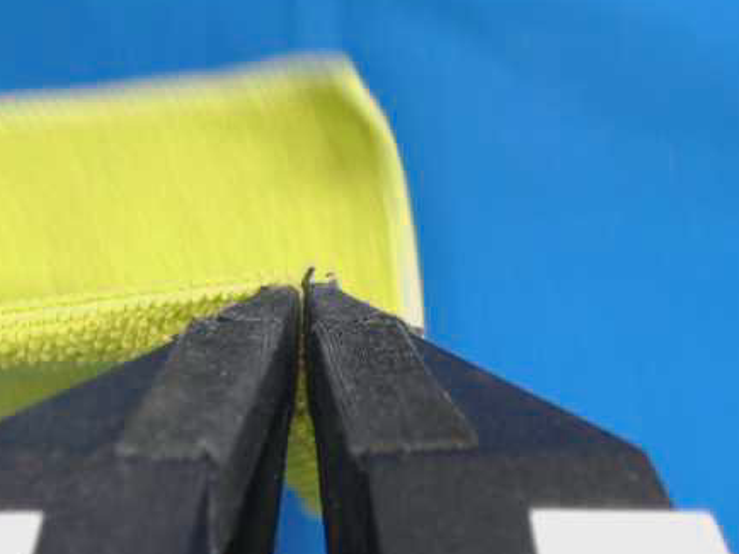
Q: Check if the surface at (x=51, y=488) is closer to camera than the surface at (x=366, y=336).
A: yes
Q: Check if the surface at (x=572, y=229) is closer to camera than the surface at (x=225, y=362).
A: no
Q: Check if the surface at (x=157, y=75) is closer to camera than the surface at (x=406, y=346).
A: no
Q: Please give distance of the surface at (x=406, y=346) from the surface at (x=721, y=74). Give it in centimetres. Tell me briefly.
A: Roughly 15.0 centimetres.
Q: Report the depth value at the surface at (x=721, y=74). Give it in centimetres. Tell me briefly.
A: Estimated at 24.5 centimetres.
